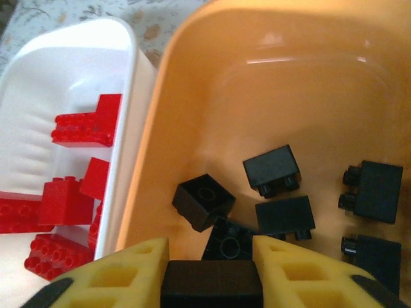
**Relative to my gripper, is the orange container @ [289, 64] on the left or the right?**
The orange container @ [289, 64]? right.

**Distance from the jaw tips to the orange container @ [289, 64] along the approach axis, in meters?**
0.141 m ahead.

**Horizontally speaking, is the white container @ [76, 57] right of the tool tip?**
nope

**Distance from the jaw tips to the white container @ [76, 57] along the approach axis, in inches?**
About 8.0 in.

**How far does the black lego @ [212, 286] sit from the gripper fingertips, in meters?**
Distance is 0.020 m.

